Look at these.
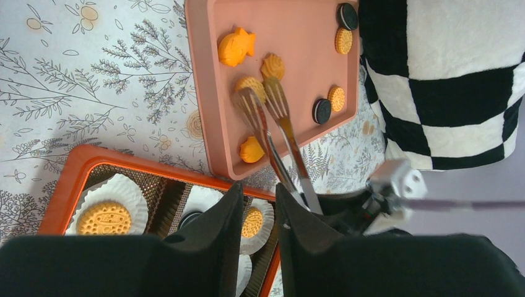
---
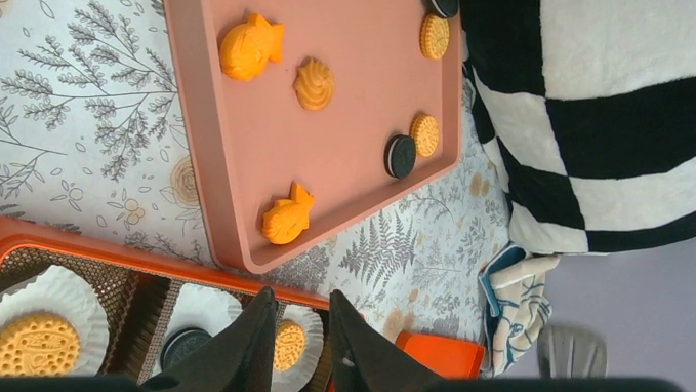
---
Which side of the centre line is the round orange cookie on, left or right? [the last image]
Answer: Left.
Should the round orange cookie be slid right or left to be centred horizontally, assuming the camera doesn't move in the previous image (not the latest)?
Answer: Right.
